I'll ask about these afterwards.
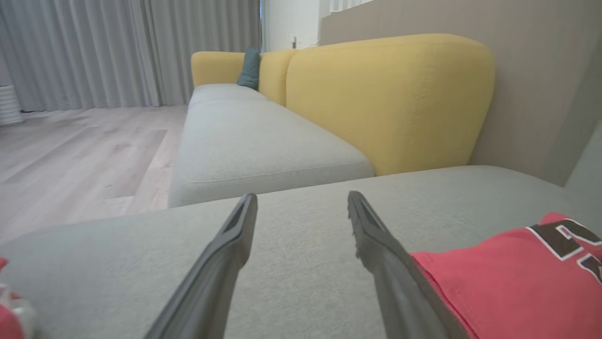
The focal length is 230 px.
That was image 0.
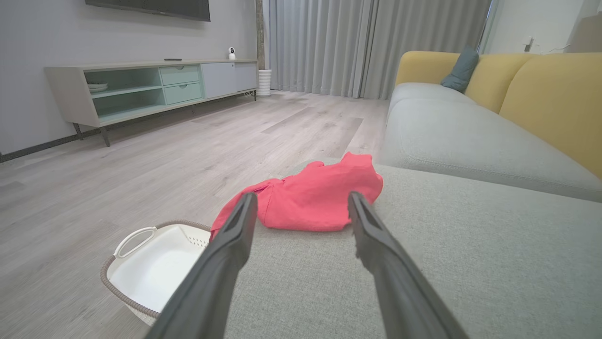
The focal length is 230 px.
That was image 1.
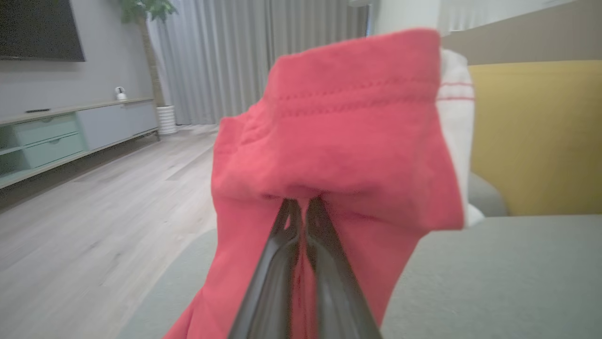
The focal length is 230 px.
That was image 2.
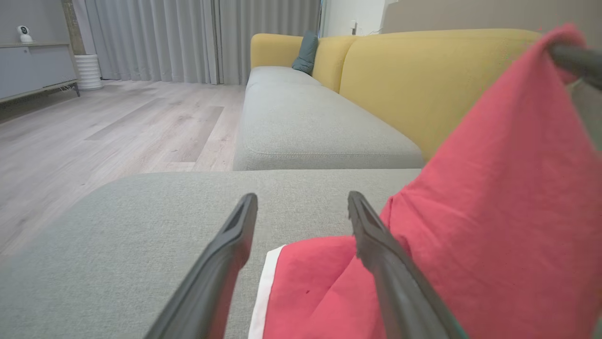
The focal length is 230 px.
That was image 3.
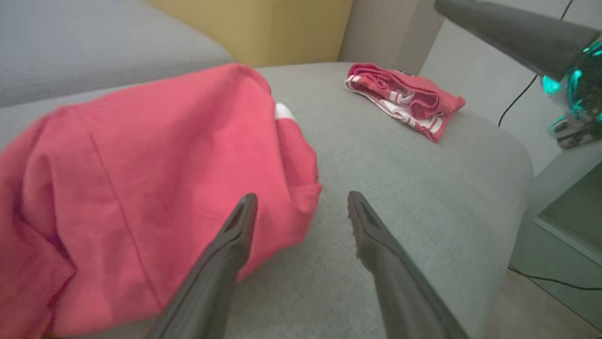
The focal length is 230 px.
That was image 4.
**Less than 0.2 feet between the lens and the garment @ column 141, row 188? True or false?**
False

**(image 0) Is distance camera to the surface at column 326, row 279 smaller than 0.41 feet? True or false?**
False

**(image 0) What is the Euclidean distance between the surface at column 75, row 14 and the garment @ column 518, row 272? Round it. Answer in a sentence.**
The direct distance between the surface at column 75, row 14 and the garment @ column 518, row 272 works out to 14 feet.

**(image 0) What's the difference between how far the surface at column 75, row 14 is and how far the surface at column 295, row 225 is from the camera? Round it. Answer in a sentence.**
The extra depth of the surface at column 75, row 14 over the surface at column 295, row 225 is 7 feet.

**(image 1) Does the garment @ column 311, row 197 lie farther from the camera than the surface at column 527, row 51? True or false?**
False

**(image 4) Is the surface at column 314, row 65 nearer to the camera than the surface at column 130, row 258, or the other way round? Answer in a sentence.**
Measured from the camera, the closer of the surface at column 130, row 258 and the surface at column 314, row 65 is the surface at column 130, row 258.

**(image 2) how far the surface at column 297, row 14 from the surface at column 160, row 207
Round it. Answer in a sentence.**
The distance of the surface at column 297, row 14 from the surface at column 160, row 207 is about 11 feet.

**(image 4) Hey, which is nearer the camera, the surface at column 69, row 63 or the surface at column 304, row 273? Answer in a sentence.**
Weighing the surface at column 69, row 63 against the surface at column 304, row 273 for camera distance, the nearer is the surface at column 304, row 273.

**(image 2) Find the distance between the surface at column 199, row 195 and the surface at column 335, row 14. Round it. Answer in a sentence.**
The vector from the surface at column 199, row 195 to the surface at column 335, row 14 has a length of 11 feet.

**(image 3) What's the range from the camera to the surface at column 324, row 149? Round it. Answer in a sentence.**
Along the camera's viewing axis, the surface at column 324, row 149 is 2 feet out.

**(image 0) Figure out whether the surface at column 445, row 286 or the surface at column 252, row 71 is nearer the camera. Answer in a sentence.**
In the comparison between the surface at column 252, row 71 and the surface at column 445, row 286, the closer to the camera is the surface at column 445, row 286.

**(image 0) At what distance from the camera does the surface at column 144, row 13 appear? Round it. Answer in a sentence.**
The estimated depth of the surface at column 144, row 13 from the camera is 9 feet.

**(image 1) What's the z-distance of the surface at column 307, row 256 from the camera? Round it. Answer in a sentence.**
In camera coordinates, the surface at column 307, row 256 has a depth of 1 foot.

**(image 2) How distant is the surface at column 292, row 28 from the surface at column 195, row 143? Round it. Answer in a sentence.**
As the crow flies, the surface at column 195, row 143 to the surface at column 292, row 28 is 7 feet.

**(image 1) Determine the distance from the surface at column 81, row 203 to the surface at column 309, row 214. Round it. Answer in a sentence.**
The segment joining the surface at column 81, row 203 and the surface at column 309, row 214 has a length of 4 feet.

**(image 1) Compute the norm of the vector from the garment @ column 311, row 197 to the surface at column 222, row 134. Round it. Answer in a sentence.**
A string stretched from the garment @ column 311, row 197 to the surface at column 222, row 134 would measure 6 feet.

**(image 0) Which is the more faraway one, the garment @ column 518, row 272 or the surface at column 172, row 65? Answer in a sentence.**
From the camera's viewpoint, the farther of the garment @ column 518, row 272 and the surface at column 172, row 65 is the surface at column 172, row 65.

